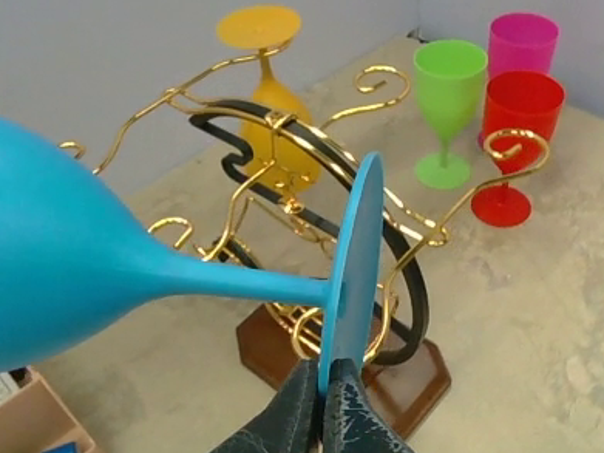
Q1. Tell me whether the point at (285, 368) is closer to the camera than the point at (102, 260).
A1. No

Q2. How far away from the viewer does the point at (235, 173) sit? A rough figure will do. Answer in a sentence.
A2. It's about 0.52 m away.

Q3. Can you measure the point at (393, 452) to the point at (285, 368)? A rough figure will do. Tell me briefly.
A3. Around 0.53 m, point to point.

Q4. Could you estimate how far the point at (559, 275) is from the camera? A rough figure will do. Answer in a sentence.
A4. It's roughly 0.66 m from the lens.

Q5. If you measured from the camera, how much farther would the point at (471, 274) be than the point at (393, 452)? A rough figure will do. Tell me briefly.
A5. Around 0.59 m deeper.

Q6. how far away is the point at (530, 65) from the camera in this shot
A rough figure will do. Answer in a sentence.
A6. The point at (530, 65) sits about 0.70 m away.

Q7. Could you work out the distance between the point at (471, 274) and the point at (559, 275)? A rough figure will do. Tell me briefly.
A7. ~0.10 m

